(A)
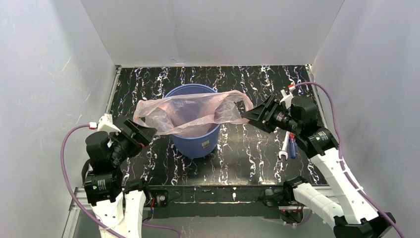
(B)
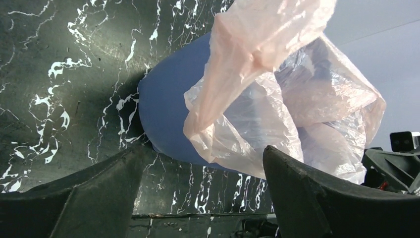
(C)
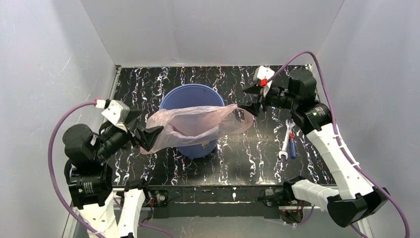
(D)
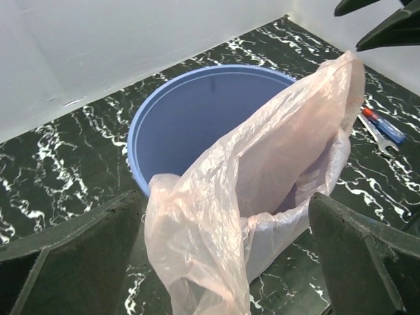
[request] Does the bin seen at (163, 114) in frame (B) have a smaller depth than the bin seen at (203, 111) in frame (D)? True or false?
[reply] true
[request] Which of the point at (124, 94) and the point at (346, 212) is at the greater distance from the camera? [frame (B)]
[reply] the point at (124, 94)
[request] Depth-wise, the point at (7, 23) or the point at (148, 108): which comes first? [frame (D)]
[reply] the point at (148, 108)
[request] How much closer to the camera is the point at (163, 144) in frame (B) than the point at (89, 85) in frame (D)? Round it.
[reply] 41 cm
